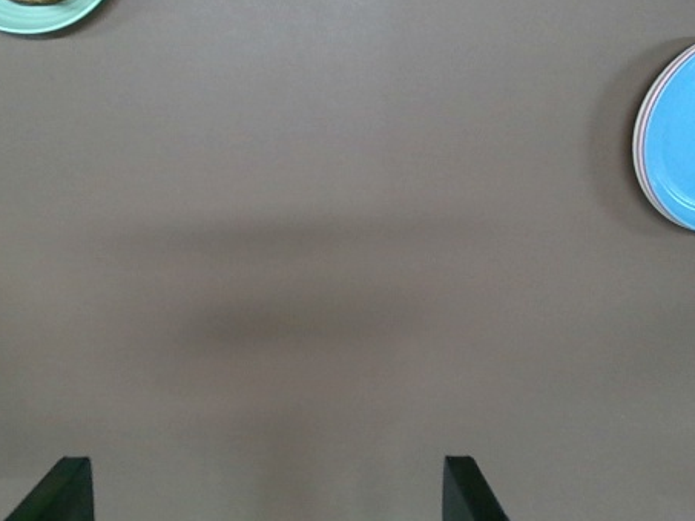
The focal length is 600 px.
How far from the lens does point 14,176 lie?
56.9 cm

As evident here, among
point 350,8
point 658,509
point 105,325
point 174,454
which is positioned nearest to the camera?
point 350,8

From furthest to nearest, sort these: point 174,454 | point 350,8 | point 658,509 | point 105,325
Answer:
point 658,509, point 174,454, point 105,325, point 350,8

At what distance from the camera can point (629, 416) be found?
699 millimetres

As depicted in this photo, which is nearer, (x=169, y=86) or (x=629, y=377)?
(x=169, y=86)

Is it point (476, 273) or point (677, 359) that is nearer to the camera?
point (476, 273)

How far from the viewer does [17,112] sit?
21.74 inches

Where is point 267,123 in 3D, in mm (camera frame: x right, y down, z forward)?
(-78, -134, 574)

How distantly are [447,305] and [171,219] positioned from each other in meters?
0.303

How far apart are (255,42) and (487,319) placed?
1.222ft

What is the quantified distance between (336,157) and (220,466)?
0.377 m

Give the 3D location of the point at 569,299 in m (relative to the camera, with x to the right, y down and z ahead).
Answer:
(0.237, 0.042, 0.653)

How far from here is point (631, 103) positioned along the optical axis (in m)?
0.598

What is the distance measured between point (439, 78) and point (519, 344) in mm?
297

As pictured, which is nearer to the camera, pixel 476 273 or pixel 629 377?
pixel 476 273

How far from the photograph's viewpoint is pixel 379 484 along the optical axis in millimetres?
702

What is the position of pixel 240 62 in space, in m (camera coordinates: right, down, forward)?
(-0.103, -0.190, 0.556)

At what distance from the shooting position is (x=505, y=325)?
65.5 cm

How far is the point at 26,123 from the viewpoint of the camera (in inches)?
21.88

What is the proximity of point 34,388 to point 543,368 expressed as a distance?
563 millimetres

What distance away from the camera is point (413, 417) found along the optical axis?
2.228 feet

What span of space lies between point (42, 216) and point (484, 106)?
17.96 inches

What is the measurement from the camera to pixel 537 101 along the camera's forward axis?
0.590 metres
